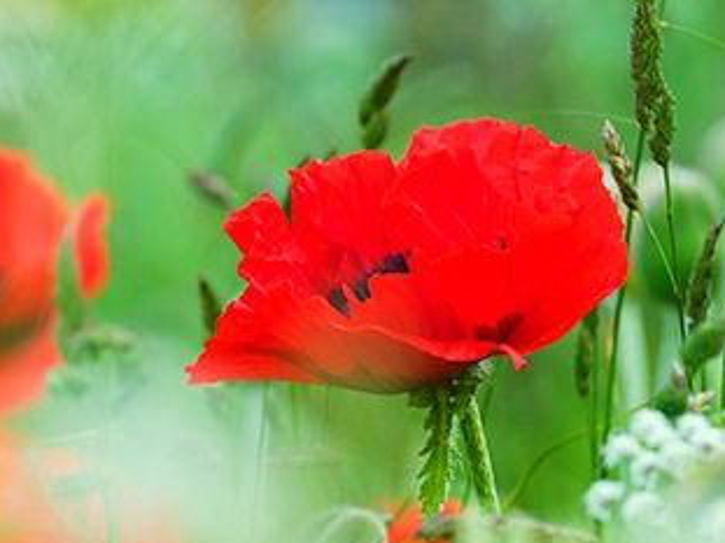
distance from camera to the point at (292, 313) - 903 millimetres.
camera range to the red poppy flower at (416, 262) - 909 millimetres.
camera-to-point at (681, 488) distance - 901 millimetres.
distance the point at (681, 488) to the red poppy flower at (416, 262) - 74 millimetres.
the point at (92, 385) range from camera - 1008 millimetres.
